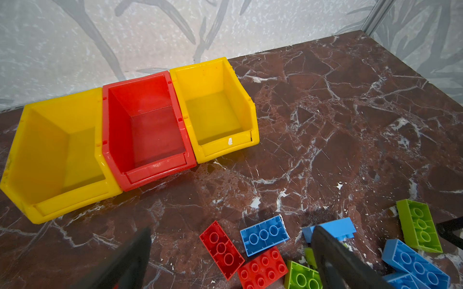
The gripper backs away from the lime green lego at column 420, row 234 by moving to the left.
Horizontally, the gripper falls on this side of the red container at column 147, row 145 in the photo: right
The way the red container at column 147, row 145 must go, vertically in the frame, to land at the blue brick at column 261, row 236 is down.
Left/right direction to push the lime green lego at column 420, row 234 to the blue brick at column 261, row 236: left.
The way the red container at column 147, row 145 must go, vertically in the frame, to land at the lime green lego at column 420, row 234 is down.
